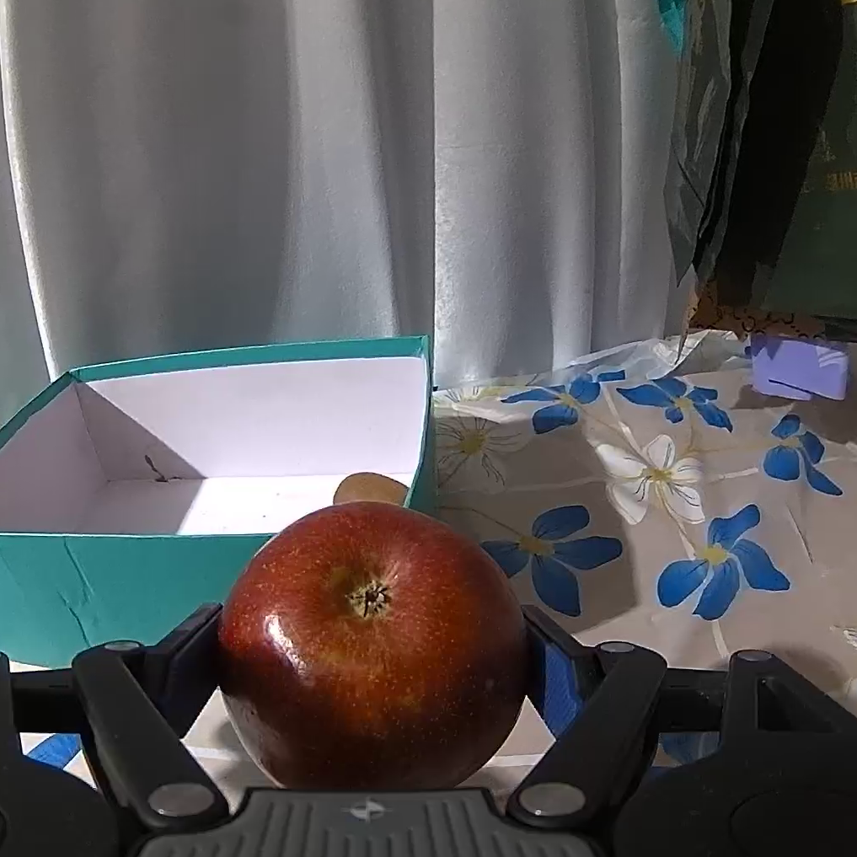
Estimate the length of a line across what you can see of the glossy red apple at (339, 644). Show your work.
True span ≈ 5.9 cm
Edges: (219, 644), (528, 644)
Apparent span = 528 − 219 = 309 px
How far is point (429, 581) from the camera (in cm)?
11.0
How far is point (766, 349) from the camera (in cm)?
39.2
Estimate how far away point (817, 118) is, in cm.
24.6
